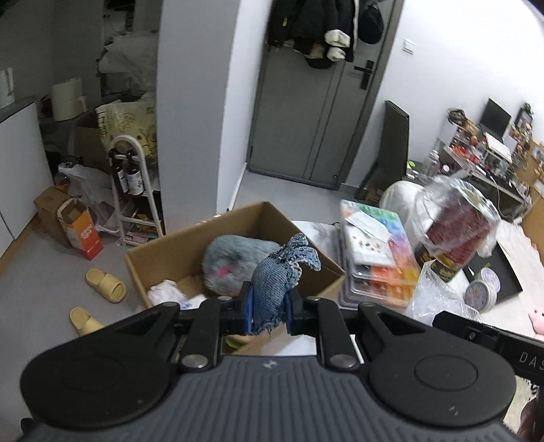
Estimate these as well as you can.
- Please compute the straight-line distance between the spot at (130, 44) and the grey plush located at (235, 261).
A. 186.9 cm B. 93.7 cm
- B.
- Of the two, the denim scrap located at (277, 277) and the grey plush located at (235, 261), which one is farther back?
A. the denim scrap B. the grey plush
- B.
- Is the spot at (251, 115) more remote from the camera than the cardboard box located at (163, 251)?
A. No B. Yes
- B.
